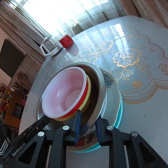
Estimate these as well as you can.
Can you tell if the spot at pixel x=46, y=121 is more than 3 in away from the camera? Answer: yes
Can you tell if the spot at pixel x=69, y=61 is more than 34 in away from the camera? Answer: no
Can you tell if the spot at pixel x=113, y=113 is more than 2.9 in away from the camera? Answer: yes
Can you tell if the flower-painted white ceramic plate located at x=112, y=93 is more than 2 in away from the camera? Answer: yes
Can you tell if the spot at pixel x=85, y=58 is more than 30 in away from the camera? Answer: no
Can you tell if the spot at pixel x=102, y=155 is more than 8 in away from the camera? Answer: no
